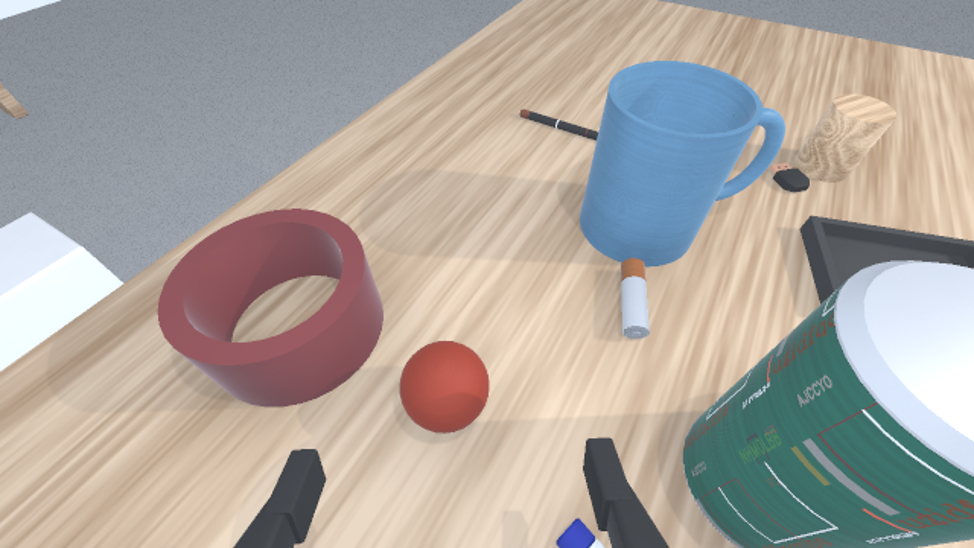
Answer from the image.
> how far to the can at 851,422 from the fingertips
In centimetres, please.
roughly 10.2 centimetres
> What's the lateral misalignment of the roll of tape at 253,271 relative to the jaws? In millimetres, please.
left 126 millimetres
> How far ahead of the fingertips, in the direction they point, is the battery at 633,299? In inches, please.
roughly 5.0 inches
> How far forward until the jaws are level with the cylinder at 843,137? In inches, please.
roughly 8.9 inches
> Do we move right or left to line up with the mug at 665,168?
right
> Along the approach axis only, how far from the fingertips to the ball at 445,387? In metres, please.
roughly 0.060 metres
